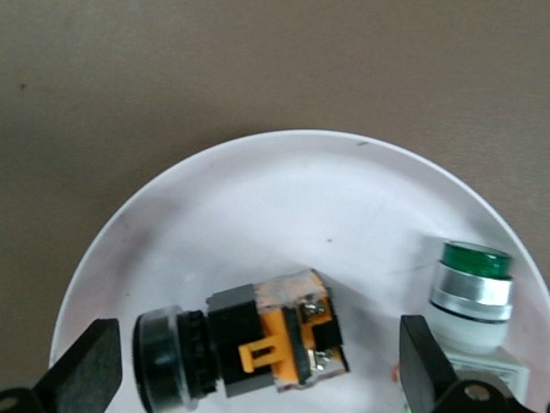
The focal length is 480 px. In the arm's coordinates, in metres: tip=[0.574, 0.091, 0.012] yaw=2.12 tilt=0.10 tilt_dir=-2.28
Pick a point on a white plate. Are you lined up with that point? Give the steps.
White plate: at (259, 208)
Going straight down, the gripper lands at: (262, 328)
Offset right in the picture ≈ -0.002 m
Offset up in the picture ≈ 0.040 m
Picture right, in the arm's axes = (cos(yaw), sin(yaw)) = (cos(2.12), sin(2.12)) = (-0.522, 0.853)
Picture up, in the arm's axes = (-sin(yaw), cos(yaw)) = (-0.853, -0.522)
Move = offset right × picture right + offset up × picture up = -0.002 × (-0.522, 0.853) + 0.040 × (-0.853, -0.522) = (-0.033, -0.023) m
Target = tip + move = (0.574, 0.091) + (-0.033, -0.023) = (0.541, 0.068) m
Length of the move = √((-0.033)² + (-0.023)²) = 0.040 m
Lined up (within 0.02 m)? 0.040 ≥ 0.02, so no
